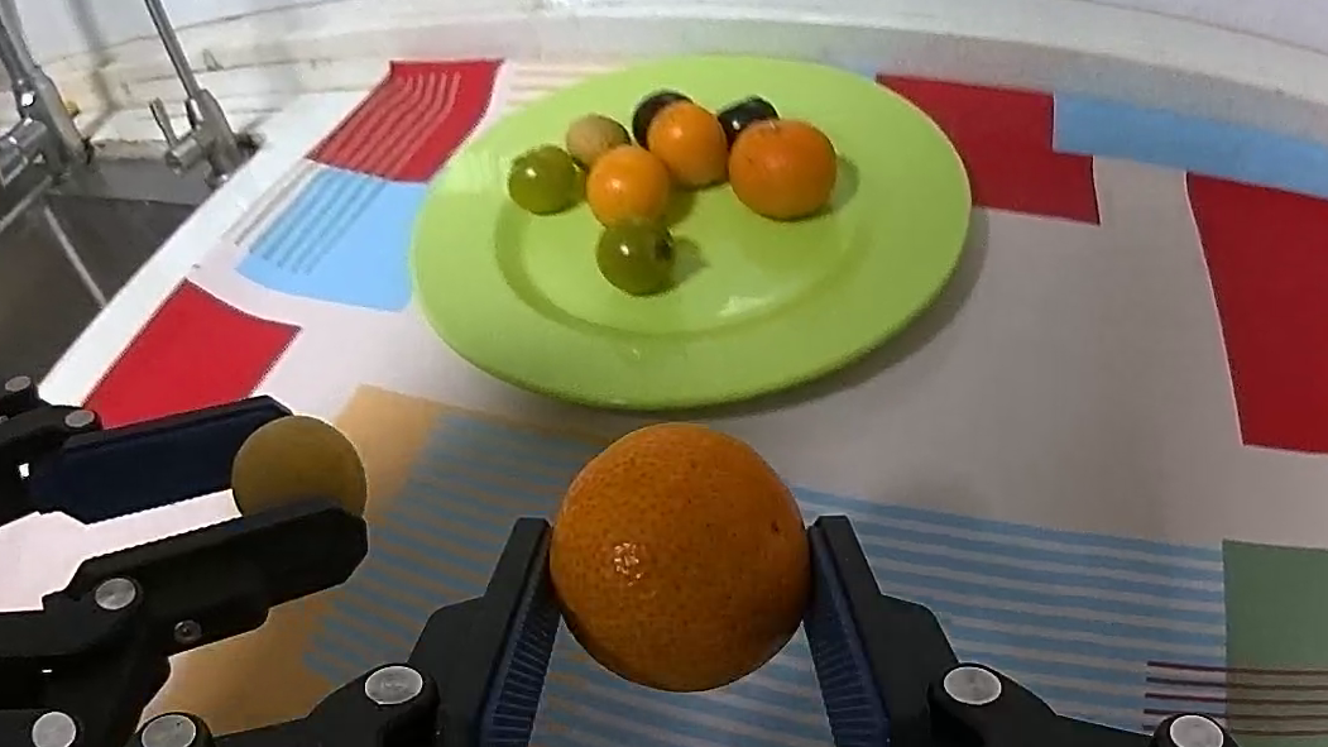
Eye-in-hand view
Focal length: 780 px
If the robot was trying to centre the tan-brown fruit at (298, 463), did its aim overshoot to the left? no
If you stood behind the camera looking the way it points, which hand would be on the side of the tan-brown fruit at (298, 463): right or left? left
